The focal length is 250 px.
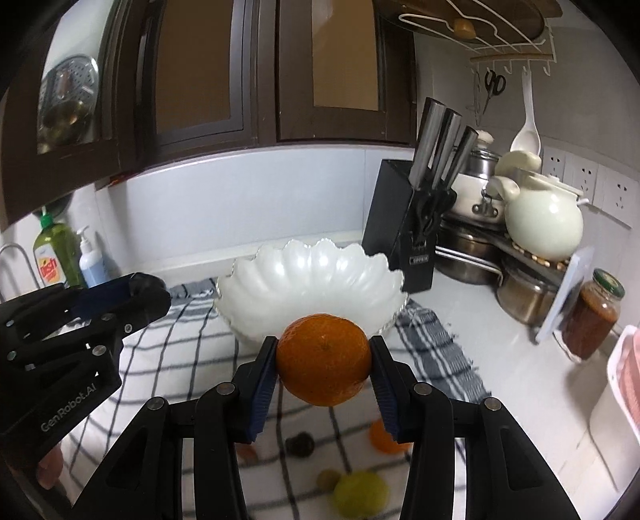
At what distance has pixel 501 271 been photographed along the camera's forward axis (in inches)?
15.05

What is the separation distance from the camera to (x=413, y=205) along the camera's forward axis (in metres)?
0.34

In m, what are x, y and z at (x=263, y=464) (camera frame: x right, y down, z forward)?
(-0.060, 0.186, 0.186)

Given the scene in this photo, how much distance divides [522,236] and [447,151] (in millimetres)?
184

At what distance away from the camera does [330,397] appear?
9.6 cm

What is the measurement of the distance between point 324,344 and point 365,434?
0.18m

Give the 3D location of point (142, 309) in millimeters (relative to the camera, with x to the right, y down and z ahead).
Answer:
(-97, 18, 105)

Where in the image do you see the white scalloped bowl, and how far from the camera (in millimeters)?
(304, 280), 457 millimeters

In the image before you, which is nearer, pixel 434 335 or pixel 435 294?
pixel 434 335

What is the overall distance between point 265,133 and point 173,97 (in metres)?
0.28

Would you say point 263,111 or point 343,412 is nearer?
point 343,412

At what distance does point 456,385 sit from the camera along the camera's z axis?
25.9 cm

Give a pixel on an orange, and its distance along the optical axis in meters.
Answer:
(323, 359), 0.097 meters

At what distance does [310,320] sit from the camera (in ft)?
0.37

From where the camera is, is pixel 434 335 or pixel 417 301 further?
pixel 417 301

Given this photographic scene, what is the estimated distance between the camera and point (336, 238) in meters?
0.55

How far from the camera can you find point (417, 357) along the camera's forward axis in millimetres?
306

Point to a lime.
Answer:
[360,494]

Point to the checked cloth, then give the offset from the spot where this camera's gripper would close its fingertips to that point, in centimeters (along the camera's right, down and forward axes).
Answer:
(192, 360), offset (-18.8, 8.5, 17.2)

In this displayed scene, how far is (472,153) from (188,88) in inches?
25.82

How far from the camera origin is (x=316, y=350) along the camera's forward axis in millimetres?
99
